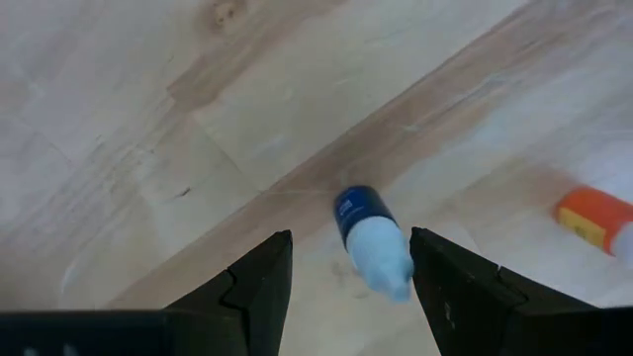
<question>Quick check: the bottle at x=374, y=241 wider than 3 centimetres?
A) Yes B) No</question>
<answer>B</answer>
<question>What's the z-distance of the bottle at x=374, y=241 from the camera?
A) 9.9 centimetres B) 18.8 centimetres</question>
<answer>A</answer>
